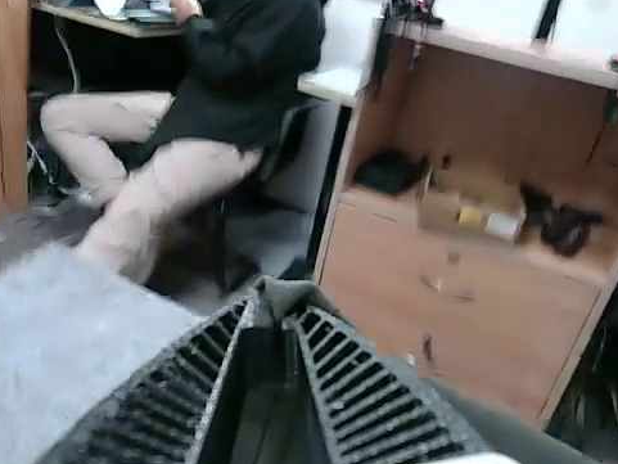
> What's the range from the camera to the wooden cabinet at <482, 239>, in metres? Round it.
Roughly 1.03 m from the viewpoint.
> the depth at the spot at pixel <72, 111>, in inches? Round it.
It's roughly 62 in from the lens.
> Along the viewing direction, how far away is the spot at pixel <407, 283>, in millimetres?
1107 mm or so.
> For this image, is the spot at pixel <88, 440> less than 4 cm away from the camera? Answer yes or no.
No
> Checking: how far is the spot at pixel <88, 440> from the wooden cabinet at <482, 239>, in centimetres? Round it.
Roughly 101 cm.
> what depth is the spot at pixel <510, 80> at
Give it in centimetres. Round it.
Estimated at 113 cm.
